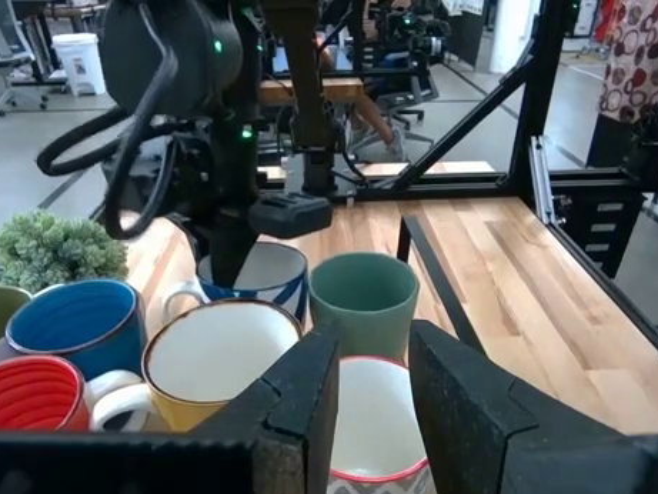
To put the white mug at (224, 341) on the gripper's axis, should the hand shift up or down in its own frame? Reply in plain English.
Move down.
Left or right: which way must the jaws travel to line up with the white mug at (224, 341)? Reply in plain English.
Left, judging by the image.
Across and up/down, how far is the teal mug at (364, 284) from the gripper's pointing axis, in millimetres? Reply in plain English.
Shift 13 mm right and 103 mm down.
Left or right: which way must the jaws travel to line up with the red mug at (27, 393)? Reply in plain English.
Left, judging by the image.
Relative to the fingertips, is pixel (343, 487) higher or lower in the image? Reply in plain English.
In the image, pixel (343, 487) appears lower than the fingertips.
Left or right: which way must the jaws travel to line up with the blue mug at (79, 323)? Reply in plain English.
Left, judging by the image.
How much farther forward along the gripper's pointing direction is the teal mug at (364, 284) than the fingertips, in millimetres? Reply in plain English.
The teal mug at (364, 284) is 279 mm ahead.
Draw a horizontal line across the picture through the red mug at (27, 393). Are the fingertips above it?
Yes.
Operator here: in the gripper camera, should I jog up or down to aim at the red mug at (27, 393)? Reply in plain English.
Down in the wrist-cam view.
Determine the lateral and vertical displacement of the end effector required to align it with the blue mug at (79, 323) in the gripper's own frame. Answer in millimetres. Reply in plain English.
You'd move 218 mm left and 118 mm down.
